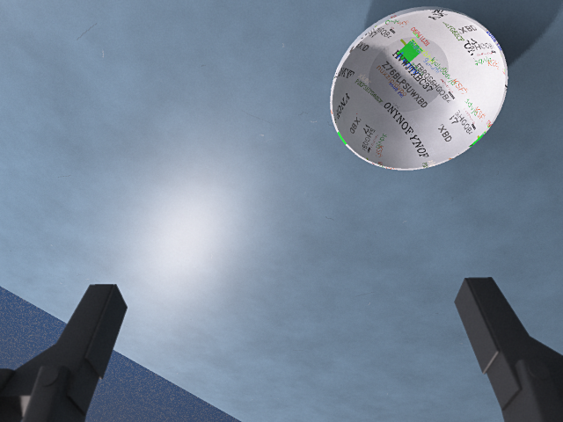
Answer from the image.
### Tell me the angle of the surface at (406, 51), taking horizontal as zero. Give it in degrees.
0°.

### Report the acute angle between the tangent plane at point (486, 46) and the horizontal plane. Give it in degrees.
66°.

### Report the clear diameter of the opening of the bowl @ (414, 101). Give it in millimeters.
99mm.

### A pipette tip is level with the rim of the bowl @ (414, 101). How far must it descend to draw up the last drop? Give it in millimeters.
37mm.

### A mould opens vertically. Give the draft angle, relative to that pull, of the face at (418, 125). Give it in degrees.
50°.

